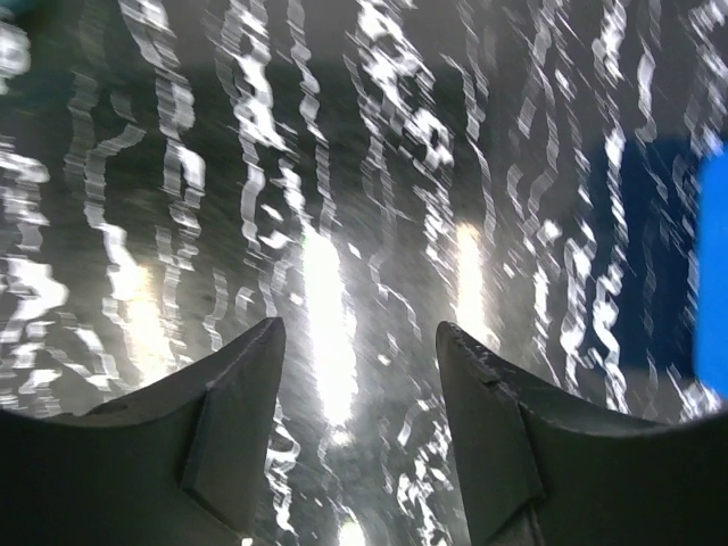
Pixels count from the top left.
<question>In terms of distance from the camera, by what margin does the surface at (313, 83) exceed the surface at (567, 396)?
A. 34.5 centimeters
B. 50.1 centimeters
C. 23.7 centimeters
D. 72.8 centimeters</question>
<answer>C.</answer>
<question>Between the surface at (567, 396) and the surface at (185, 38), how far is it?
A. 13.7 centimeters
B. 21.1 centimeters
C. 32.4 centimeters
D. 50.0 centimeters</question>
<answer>C.</answer>
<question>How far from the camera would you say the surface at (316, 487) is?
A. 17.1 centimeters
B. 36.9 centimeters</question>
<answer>B.</answer>
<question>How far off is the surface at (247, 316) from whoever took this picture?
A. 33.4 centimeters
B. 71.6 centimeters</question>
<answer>A.</answer>
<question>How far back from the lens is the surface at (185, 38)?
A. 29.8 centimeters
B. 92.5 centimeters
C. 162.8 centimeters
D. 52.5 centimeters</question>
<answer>A.</answer>
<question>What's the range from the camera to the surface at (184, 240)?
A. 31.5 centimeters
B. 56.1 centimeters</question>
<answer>A.</answer>
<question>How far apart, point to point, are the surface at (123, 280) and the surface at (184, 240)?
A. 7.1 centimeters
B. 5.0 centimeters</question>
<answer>B.</answer>
